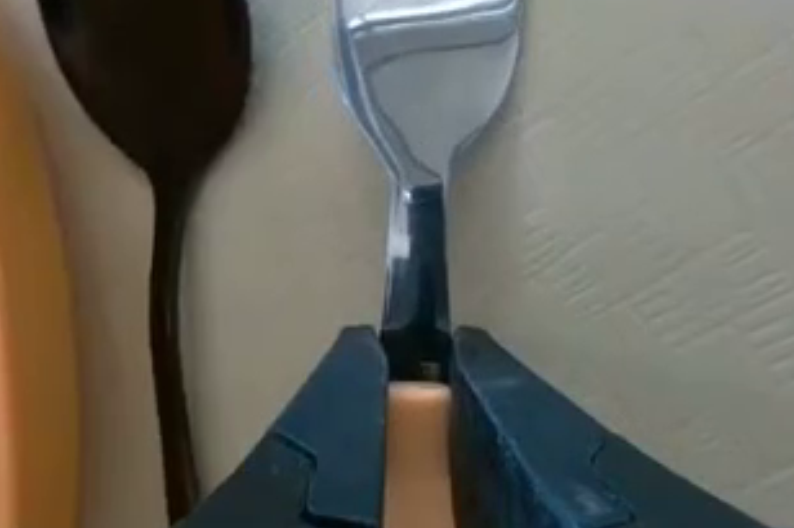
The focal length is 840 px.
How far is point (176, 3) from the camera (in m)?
0.116
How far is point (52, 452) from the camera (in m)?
0.124
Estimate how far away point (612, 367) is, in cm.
9.9
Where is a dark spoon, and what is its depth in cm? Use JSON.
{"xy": [143, 9], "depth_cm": 11.7}
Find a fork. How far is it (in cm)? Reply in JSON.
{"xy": [424, 32], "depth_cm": 10.2}
